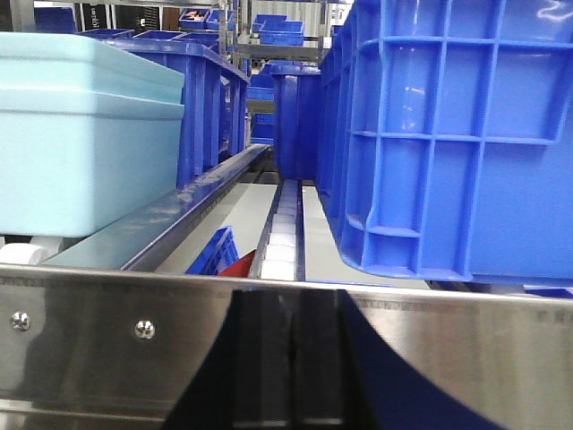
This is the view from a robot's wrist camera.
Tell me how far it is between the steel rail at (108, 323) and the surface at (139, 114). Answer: Around 234 mm
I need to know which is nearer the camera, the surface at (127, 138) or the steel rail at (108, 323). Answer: The steel rail at (108, 323)
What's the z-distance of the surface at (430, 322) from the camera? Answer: Around 186 mm
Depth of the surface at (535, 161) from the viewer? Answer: Around 253 mm
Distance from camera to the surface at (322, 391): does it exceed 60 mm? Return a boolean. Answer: True
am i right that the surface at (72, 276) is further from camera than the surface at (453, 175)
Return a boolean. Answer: False
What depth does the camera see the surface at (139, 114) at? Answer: Around 383 mm
